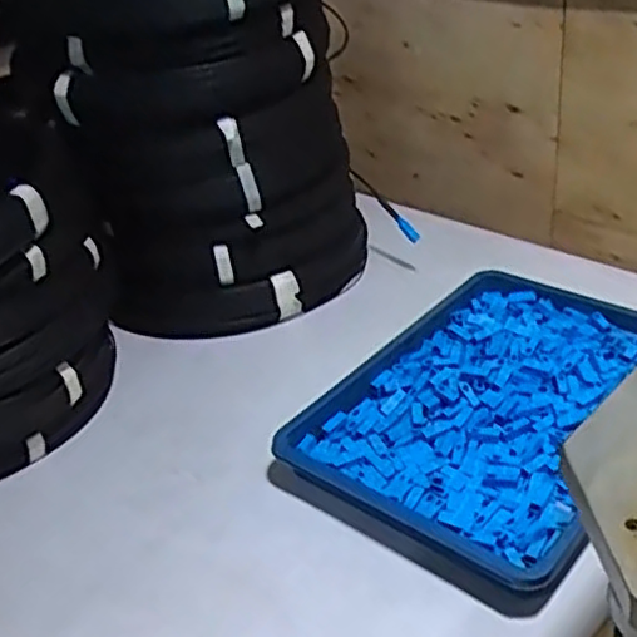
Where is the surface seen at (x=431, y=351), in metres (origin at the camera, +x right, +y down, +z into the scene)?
(0.100, 0.029, 0.720)

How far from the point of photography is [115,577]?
1.870 feet

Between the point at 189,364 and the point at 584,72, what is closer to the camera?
the point at 189,364

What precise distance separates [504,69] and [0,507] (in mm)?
728

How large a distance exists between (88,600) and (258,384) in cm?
26.6

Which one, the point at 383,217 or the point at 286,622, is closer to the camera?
the point at 286,622

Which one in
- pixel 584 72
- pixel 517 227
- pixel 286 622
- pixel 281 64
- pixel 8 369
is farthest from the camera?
pixel 517 227

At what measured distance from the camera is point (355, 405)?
0.684m

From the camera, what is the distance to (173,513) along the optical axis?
63.1 centimetres

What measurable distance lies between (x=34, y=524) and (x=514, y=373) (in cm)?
40.0

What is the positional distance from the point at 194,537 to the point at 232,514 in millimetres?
35

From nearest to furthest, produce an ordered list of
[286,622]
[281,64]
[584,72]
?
[286,622] < [281,64] < [584,72]

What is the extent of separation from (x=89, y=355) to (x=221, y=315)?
152 mm

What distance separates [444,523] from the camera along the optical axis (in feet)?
1.857

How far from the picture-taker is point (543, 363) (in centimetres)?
68.9

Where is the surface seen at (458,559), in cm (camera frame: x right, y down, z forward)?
(9.4, 16.2, 54.6)

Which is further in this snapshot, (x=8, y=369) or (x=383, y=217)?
(x=383, y=217)

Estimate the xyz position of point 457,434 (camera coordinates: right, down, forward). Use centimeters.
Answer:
(11.1, 9.3, 65.6)

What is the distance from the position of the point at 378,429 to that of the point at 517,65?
521 millimetres

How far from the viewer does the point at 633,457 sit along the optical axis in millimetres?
321

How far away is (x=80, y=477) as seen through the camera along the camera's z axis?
67.2cm

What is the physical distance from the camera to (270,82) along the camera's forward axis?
0.738 meters

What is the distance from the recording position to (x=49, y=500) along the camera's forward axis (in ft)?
2.128
